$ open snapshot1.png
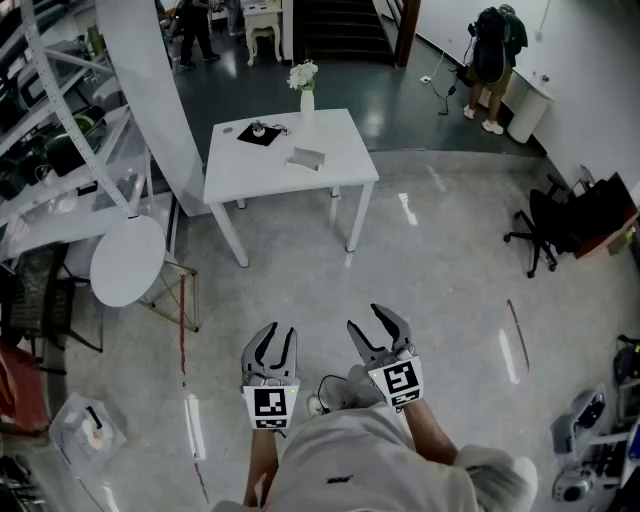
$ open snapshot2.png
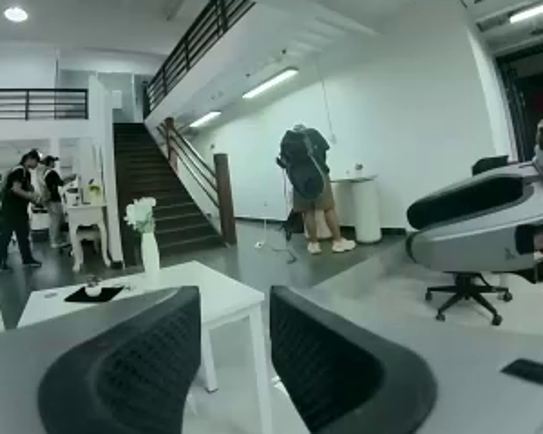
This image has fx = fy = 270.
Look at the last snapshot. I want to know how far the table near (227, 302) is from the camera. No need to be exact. 3 feet
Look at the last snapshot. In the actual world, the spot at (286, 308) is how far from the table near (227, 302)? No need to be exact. 3 feet
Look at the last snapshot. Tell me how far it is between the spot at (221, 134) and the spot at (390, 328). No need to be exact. 18 feet
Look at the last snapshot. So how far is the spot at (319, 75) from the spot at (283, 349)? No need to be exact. 13 feet
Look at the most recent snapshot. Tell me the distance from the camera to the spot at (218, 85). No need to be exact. 13 feet
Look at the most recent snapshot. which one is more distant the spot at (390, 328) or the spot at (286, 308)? the spot at (286, 308)
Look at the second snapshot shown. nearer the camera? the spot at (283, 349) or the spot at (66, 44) the spot at (283, 349)
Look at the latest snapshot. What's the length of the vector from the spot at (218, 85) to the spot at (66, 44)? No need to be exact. 14 feet
